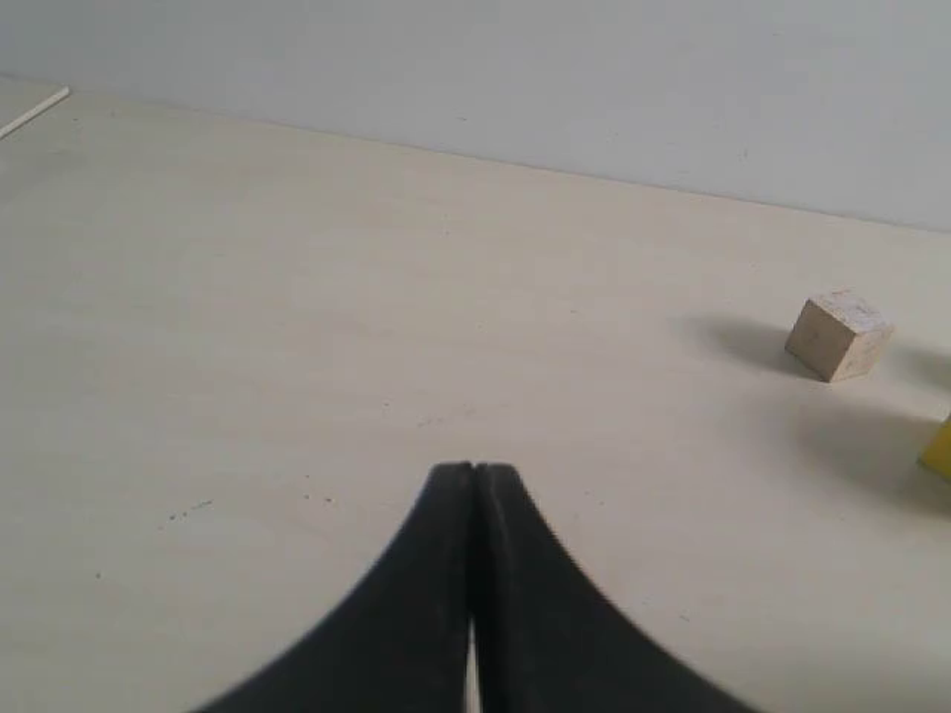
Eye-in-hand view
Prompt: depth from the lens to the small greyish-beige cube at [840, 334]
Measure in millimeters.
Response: 449 millimeters

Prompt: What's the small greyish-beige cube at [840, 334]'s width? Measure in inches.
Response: 2.2 inches

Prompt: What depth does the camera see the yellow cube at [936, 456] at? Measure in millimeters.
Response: 401 millimeters

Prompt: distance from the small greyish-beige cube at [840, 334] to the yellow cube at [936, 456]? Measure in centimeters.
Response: 8.6 centimeters

